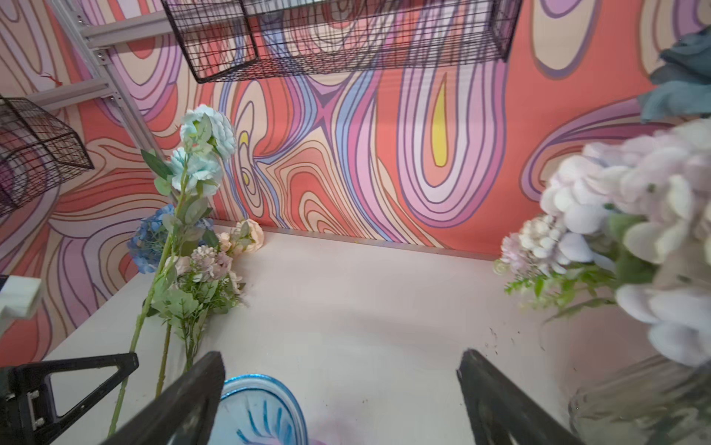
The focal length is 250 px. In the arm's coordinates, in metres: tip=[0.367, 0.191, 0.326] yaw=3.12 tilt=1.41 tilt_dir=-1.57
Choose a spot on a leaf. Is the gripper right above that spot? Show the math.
Leaf: at (164, 167)
Going straight down, the gripper lands: below the picture
Error right in the picture ≈ -0.236 m
Error up in the picture ≈ 0.265 m
Picture right, in the arm's axes = (cos(yaw), sin(yaw)) = (cos(3.12), sin(3.12)) = (-1.000, 0.022)
Picture up, in the arm's axes = (-sin(yaw), cos(yaw)) = (-0.022, -1.000)
Move = error right × picture right + error up × picture up = -0.236 × (-1.000, 0.022) + 0.265 × (-0.022, -1.000) = (0.230, -0.270) m
Goal = tip + move = (0.367, 0.191) + (0.230, -0.270) = (0.597, -0.079) m
Length of the move = √(0.230² + (-0.270)²) = 0.355 m
Lined up (within 0.02 m)? 0.355 ≥ 0.02, so no
